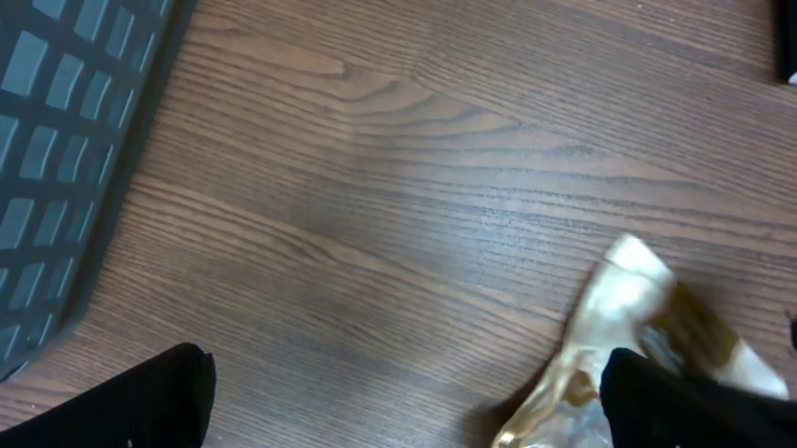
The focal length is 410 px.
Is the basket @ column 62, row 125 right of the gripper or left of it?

left

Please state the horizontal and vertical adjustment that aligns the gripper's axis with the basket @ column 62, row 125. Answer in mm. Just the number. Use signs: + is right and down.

[-167, -29]

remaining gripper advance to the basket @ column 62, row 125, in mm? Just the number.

129

